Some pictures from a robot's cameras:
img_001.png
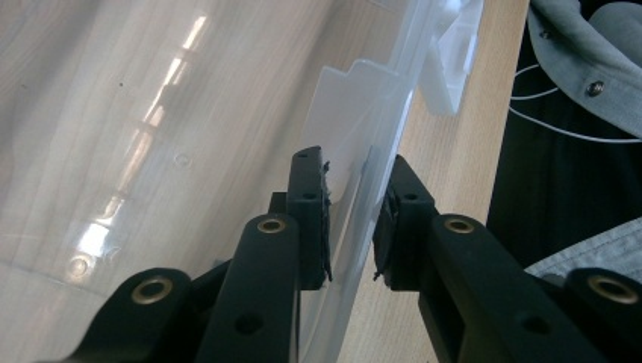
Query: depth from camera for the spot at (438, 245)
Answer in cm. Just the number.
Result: 6.7
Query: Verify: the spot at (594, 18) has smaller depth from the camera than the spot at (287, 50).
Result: nope
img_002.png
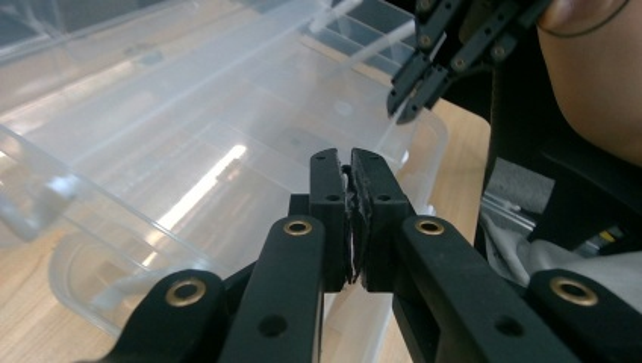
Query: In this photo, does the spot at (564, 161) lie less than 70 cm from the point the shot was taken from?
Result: yep
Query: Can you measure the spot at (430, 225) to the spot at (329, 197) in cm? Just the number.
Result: 2.7
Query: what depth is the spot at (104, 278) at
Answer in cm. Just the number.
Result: 27.3
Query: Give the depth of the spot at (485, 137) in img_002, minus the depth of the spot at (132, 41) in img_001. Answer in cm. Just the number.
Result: 35.7
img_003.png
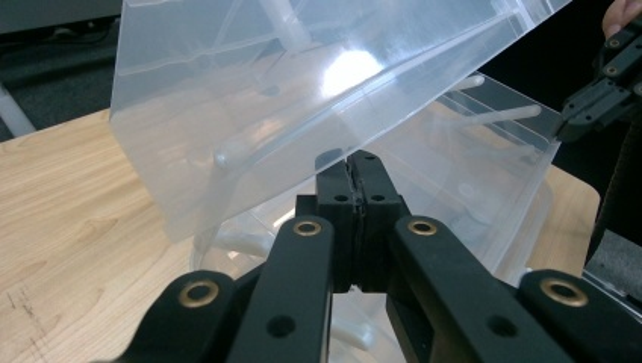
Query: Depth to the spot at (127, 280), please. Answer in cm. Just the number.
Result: 29.9
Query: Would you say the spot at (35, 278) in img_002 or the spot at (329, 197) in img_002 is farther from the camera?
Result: spot at (35, 278) in img_002
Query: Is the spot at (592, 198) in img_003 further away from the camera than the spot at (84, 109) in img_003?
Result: nope
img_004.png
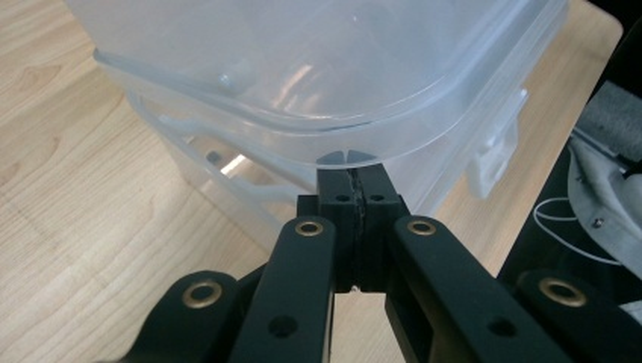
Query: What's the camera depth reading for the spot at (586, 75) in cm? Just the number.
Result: 39.6
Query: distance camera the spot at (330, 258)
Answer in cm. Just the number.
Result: 6.7
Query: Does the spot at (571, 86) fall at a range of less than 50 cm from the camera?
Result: yep
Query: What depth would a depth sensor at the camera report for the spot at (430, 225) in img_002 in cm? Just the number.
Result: 7.6
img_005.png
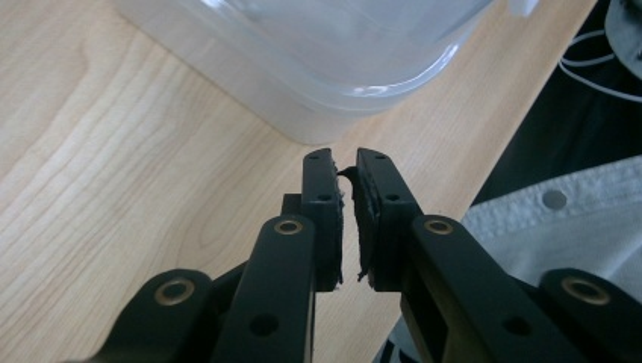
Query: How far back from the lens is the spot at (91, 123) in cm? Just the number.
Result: 19.2
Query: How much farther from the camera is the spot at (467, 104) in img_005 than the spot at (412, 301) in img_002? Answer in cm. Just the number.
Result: 15.5
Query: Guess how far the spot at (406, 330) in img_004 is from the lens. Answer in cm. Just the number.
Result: 7.2
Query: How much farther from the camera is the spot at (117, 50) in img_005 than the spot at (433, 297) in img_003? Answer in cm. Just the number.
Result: 14.0
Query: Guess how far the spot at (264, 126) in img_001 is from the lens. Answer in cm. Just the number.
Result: 18.1
